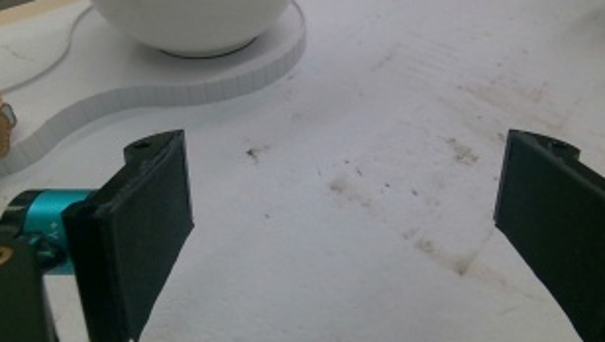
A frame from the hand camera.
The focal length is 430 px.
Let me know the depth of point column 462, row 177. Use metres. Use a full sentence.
From where the picture was taken, point column 462, row 177 is about 0.227m away.
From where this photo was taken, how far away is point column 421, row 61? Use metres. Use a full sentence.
Measured from the camera, point column 421, row 61 is 0.314m away.
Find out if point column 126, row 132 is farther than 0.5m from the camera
no
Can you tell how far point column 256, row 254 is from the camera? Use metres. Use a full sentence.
Relative to the camera, point column 256, row 254 sits at a depth of 0.189m.
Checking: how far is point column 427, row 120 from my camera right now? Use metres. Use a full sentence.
The camera is separated from point column 427, row 120 by 0.262m.
